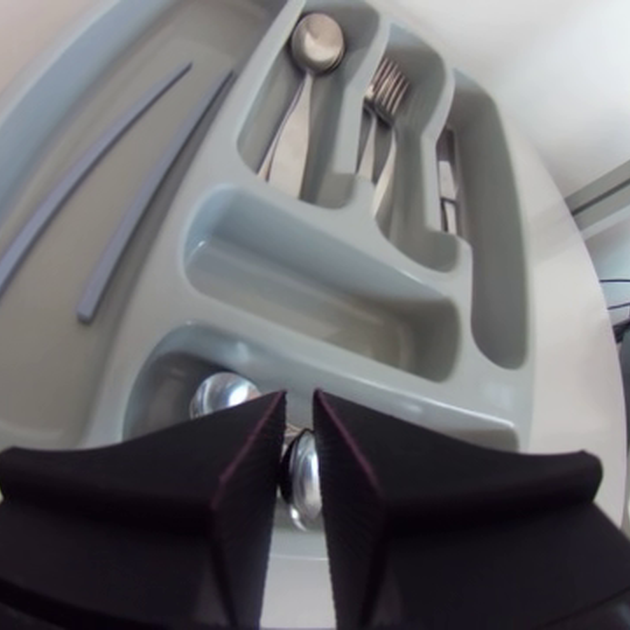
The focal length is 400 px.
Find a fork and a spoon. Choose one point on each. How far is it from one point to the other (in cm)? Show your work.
Fork: pixel (391, 88), depth: about 28.2 cm
Spoon: pixel (219, 394), depth: about 13.8 cm
Difference across the image: about 22.4 cm
Depth difference = 28.2 - 13.8 = 14.4 cm
Straight-line distance = sqrt(difference across the image^2 + depth difference^2) = sqrt(22.4^2 + 14.4^2) = 26.6 cm
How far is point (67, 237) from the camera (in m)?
0.142
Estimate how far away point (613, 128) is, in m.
0.550
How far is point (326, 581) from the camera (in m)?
0.143
